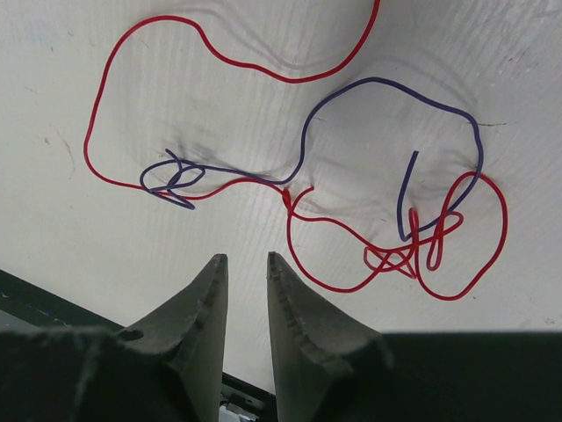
how far the surface at (266, 375) from the surface at (67, 170) It's about 26.6 cm.
How far away does the surface at (67, 170) sit from the point where this was shot? That's 24.8 cm.
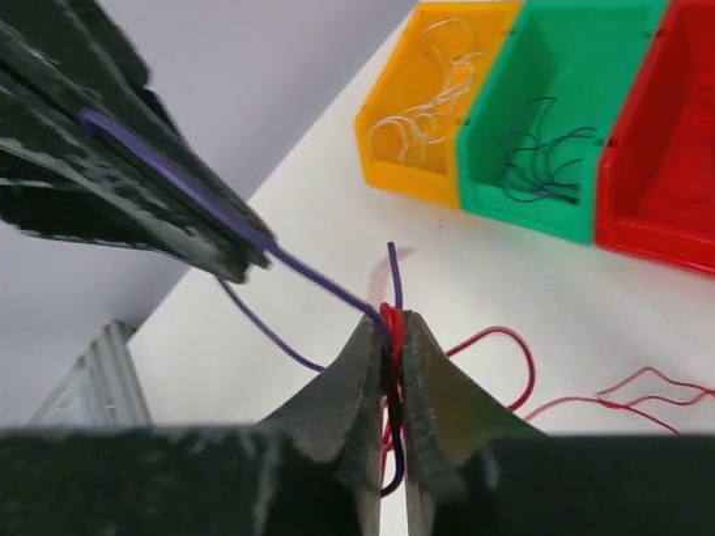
how far the surface at (264, 306) from the surface at (292, 507) It's about 59.1 cm.
How far away does the surface at (330, 72) sit from the point where this was shot? That's 73.3 cm.
